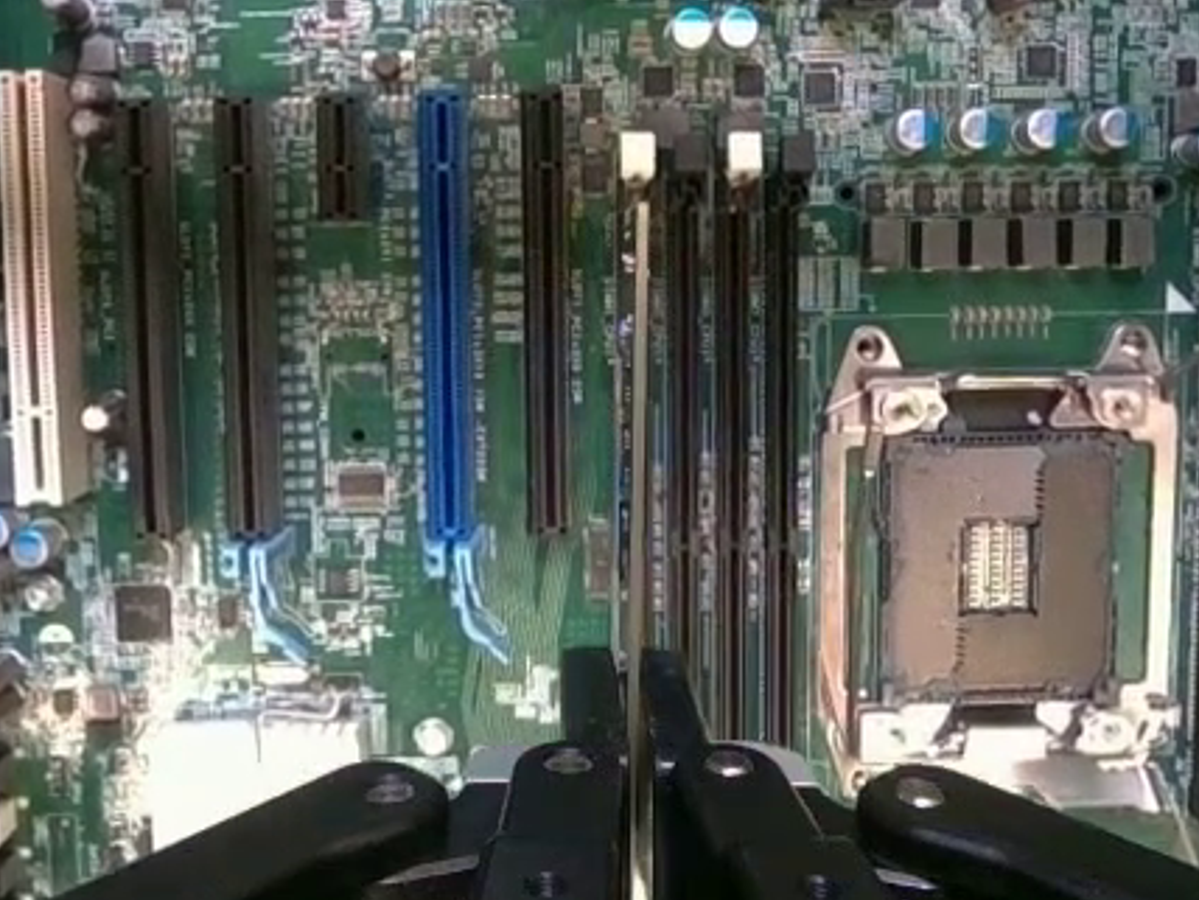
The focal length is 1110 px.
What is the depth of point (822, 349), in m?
0.23
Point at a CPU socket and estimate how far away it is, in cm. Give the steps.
Position in the image: (1001, 562)
Opposite edges: (819, 564), (1172, 564)
Size in the image = 1172 - 819 = 353 px
Actual size ≈ 7.6 cm
Depth = focal length * actual size / size in the image = 1110 * 7.6 / 353 = 23.9 cm
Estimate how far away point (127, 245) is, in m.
0.22
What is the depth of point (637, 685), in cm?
14.0
